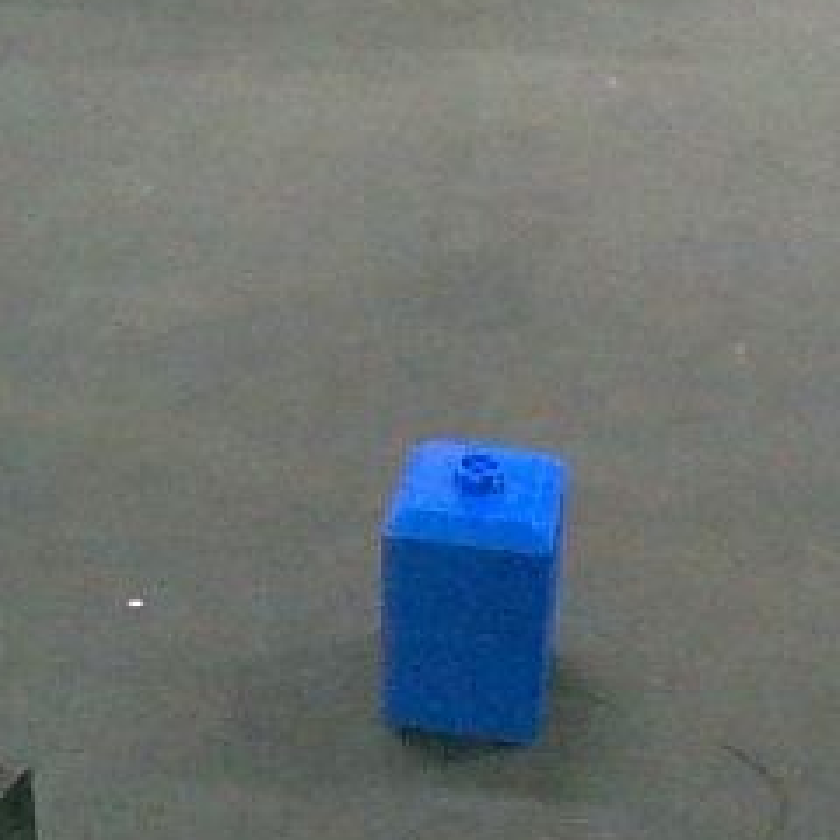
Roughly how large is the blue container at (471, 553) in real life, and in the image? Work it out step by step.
True size ≈ 8.1 cm
Edge pixels: (454, 732), (482, 450)
Apparent size = √((482 - 454)² + (732 - 450)²) = 283 px
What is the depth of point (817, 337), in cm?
64.3
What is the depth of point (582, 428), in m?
0.560
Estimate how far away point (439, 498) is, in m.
0.378
